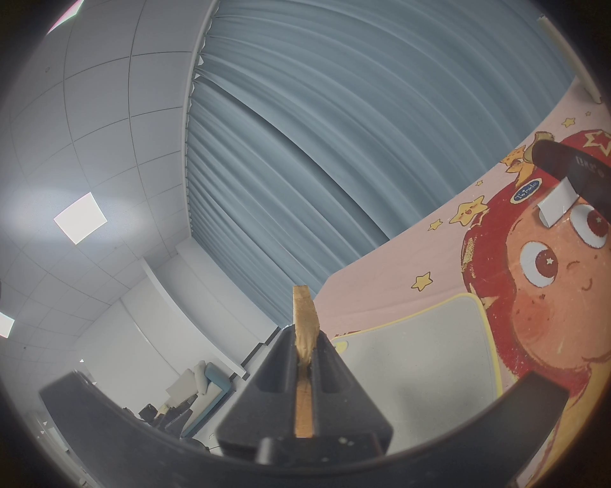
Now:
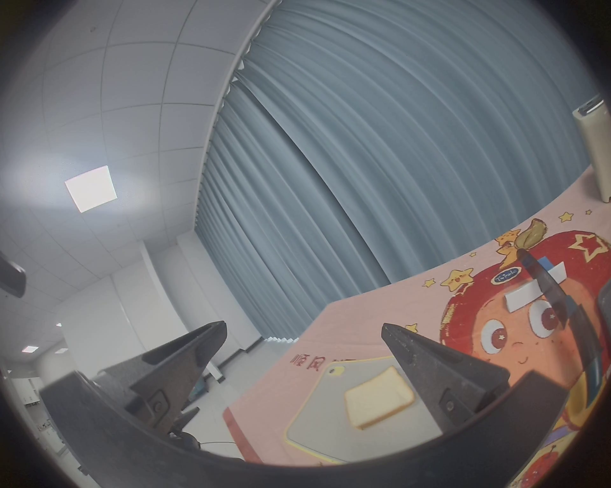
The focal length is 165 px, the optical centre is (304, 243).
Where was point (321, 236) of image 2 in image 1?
[313, 211]
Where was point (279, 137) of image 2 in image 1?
[250, 118]
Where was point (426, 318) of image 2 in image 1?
[440, 263]
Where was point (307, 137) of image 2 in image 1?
[278, 111]
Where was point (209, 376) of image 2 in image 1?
[234, 375]
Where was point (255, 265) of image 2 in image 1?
[255, 256]
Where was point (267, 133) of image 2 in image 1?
[238, 118]
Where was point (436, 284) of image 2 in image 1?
[443, 223]
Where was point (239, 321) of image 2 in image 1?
[253, 316]
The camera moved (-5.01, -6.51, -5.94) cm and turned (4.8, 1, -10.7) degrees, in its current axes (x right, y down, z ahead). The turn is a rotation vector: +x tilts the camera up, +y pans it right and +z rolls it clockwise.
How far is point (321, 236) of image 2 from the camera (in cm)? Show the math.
In image 1: (313, 211)
Lens distortion: small
With the camera's turn undone = (313, 211) rotated by (-4.8, -1, 10.7) degrees = (314, 227)
Parallax in y = 227 - 236 = -9 px, too small to triangulate
Estimated depth ≈ 124.4 cm
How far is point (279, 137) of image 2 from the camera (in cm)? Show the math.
In image 1: (250, 118)
Lens distortion: too large to triangulate
Estimated depth ≈ 110.4 cm
